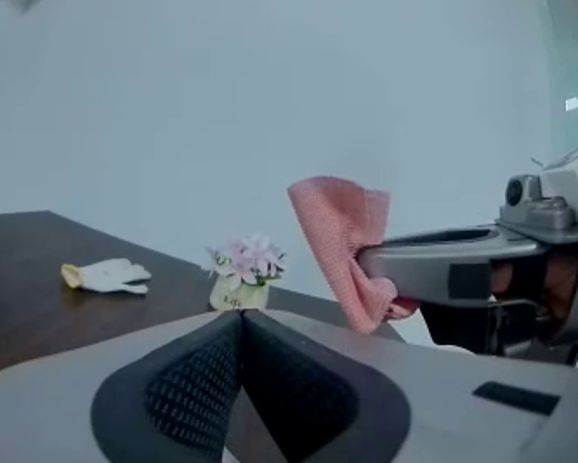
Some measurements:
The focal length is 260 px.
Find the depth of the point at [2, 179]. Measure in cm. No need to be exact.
71 cm
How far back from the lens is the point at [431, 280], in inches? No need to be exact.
6 in
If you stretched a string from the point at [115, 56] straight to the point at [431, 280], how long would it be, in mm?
1133 mm
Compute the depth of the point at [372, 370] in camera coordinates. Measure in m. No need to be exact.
0.07 m
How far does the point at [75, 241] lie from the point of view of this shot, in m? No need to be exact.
0.61 m
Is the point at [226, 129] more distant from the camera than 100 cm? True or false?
False
